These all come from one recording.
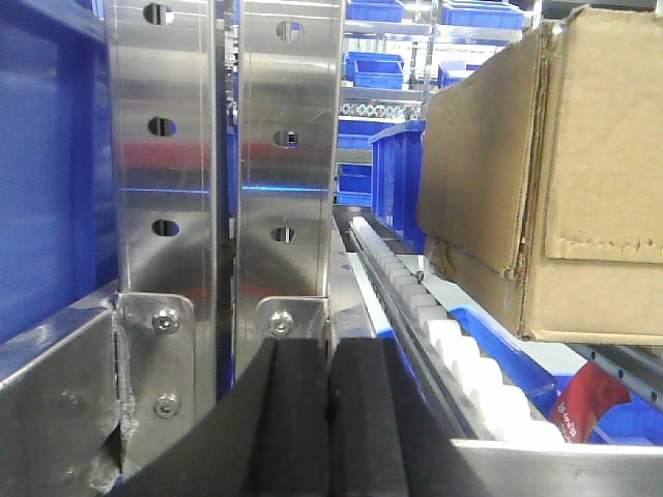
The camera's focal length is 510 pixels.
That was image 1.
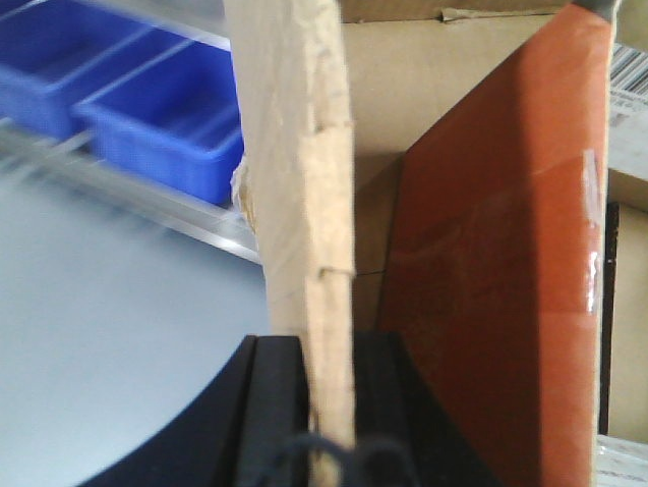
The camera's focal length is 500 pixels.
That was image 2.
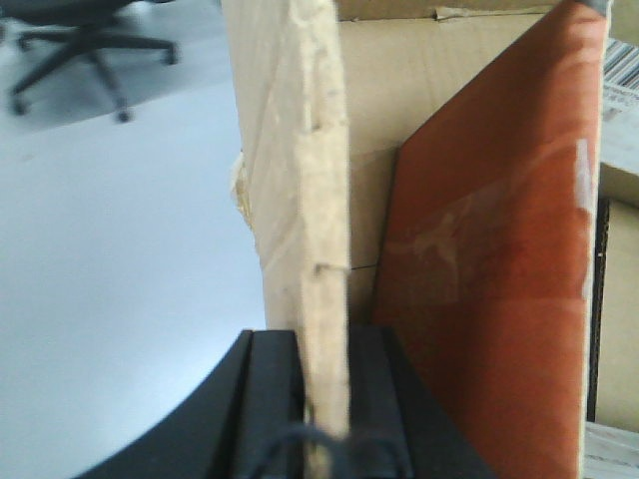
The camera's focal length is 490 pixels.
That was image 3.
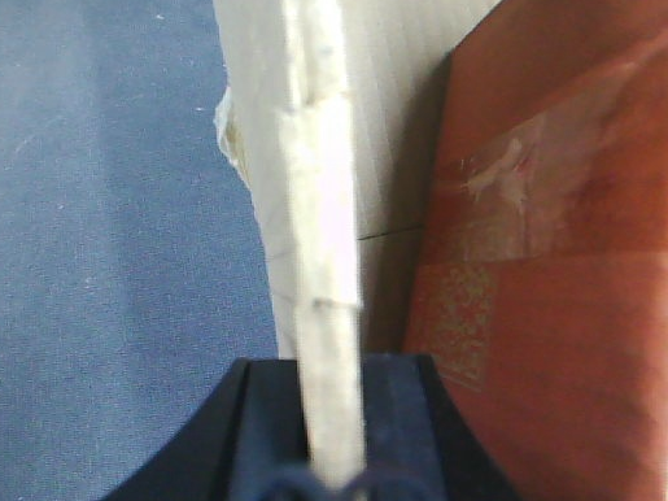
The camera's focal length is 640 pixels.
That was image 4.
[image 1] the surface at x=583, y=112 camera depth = 11 inches.
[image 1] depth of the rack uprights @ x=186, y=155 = 9 inches.
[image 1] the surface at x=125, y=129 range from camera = 9 inches.
